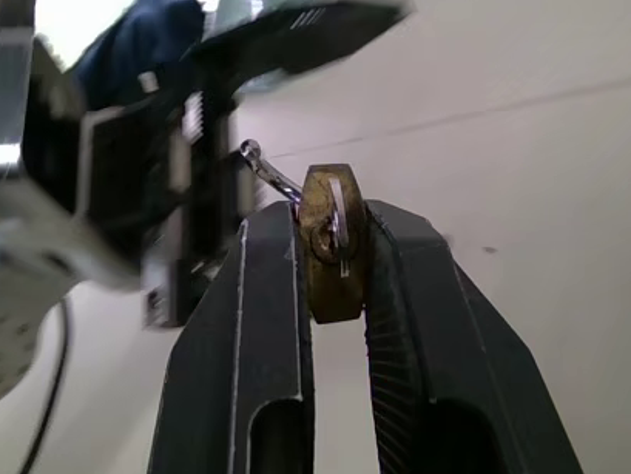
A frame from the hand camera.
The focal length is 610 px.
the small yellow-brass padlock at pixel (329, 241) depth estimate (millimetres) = 89
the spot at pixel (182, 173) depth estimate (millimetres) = 167
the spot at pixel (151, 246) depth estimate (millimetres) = 162
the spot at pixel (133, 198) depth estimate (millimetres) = 166
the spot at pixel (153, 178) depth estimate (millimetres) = 166
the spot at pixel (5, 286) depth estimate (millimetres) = 205
